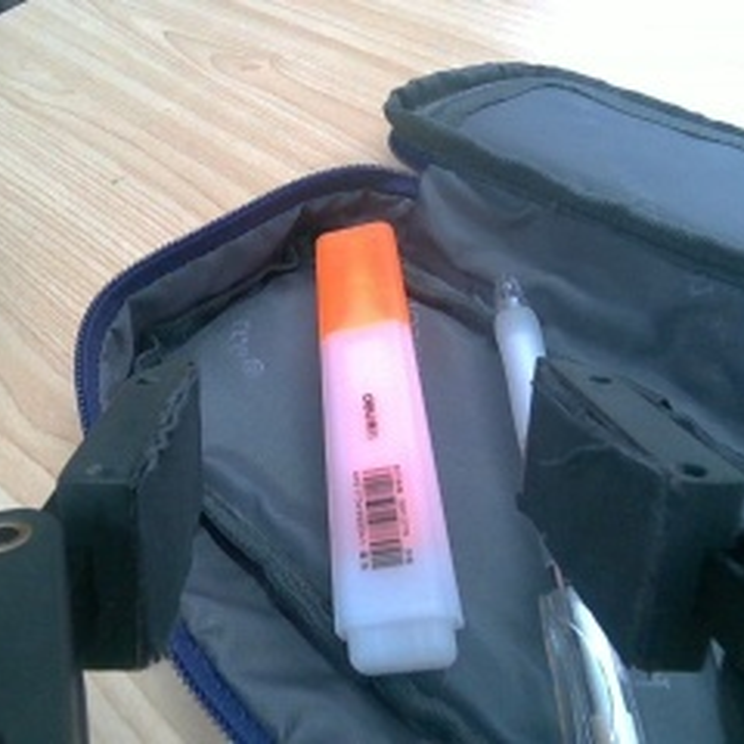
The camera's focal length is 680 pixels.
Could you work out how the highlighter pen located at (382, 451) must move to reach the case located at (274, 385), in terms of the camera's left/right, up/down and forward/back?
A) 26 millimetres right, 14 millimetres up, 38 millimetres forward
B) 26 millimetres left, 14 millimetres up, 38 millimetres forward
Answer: B) 26 millimetres left, 14 millimetres up, 38 millimetres forward
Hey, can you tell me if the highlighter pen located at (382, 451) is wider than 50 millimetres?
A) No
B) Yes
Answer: A) No
